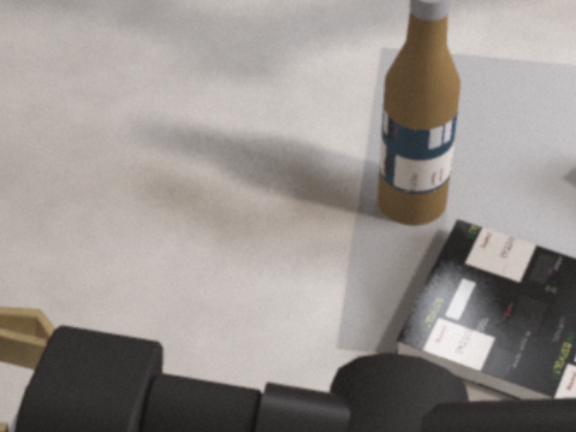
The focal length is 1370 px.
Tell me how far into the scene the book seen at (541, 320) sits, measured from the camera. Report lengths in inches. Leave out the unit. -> 42.3
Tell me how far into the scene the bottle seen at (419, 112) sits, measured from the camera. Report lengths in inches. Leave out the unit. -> 41.9
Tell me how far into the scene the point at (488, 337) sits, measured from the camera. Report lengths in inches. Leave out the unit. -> 41.9
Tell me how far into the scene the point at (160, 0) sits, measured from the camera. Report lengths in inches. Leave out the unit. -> 53.7
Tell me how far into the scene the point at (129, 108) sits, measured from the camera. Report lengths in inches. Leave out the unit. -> 49.7
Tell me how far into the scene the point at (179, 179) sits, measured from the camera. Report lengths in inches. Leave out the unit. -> 47.4
